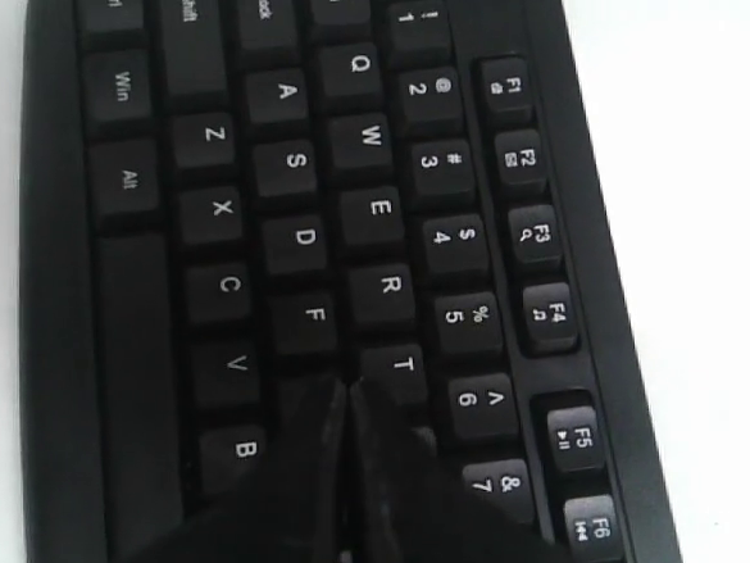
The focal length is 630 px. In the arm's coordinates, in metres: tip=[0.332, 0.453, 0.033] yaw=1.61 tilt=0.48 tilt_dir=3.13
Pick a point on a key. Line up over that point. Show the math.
Key: at (192, 57)
Where the gripper would land: (341, 445)
Error right in the image ≈ -0.037 m
Error up in the image ≈ 0.092 m
Image right, in the arm's axes = (cos(yaw), sin(yaw)) = (cos(1.61), sin(1.61)) = (-0.039, 0.999)
Image up, in the arm's axes = (-sin(yaw), cos(yaw)) = (-0.999, -0.039)
Move = error right · image right + error up · image up = -0.037 · (-0.039, 0.999) + 0.092 · (-0.999, -0.039) = (-0.090, -0.041) m
Goal = tip + move = (0.332, 0.453) + (-0.090, -0.041) = (0.242, 0.412) m
Distance to move = √((-0.090)² + (-0.041)²) = 0.099 m
Already lined up (within 0.02 m)? 0.099 ≥ 0.02, so no
